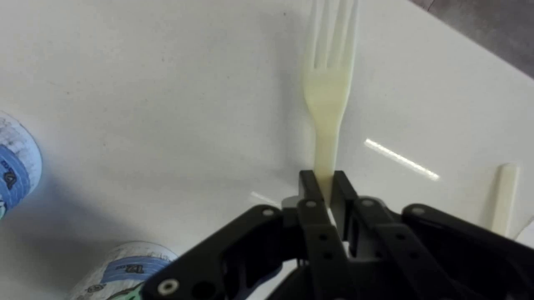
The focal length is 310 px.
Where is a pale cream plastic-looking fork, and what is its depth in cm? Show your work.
Position in the image: (328, 99)
Opposite edges: (304, 98), (347, 102)
Size in pixels = sqrt((347 - 304)^2 + (102 - 98)^2) = 43 px
Physical size: about 2.1 cm
Distance = focal length * physical size / size in pixels = 310 * 2.1 / 43 = 15.1 cm
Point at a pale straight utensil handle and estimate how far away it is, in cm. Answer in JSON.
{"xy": [505, 197], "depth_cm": 18.9}
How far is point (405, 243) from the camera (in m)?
0.09
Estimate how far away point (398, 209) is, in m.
0.19
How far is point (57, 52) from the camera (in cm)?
15.9
